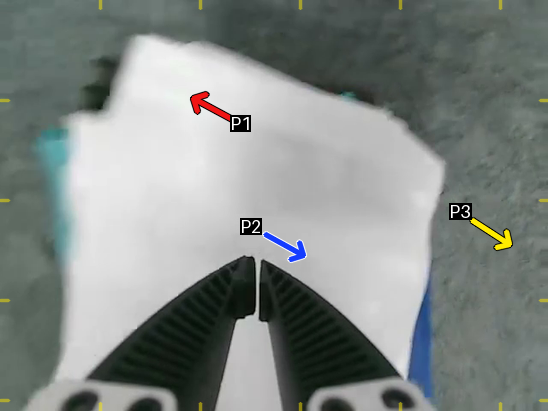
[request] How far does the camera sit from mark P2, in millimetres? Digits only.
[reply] 209
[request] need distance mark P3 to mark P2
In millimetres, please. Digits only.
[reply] 131
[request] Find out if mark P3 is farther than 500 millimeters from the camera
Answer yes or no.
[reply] No.
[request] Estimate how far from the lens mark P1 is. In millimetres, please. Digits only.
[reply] 193
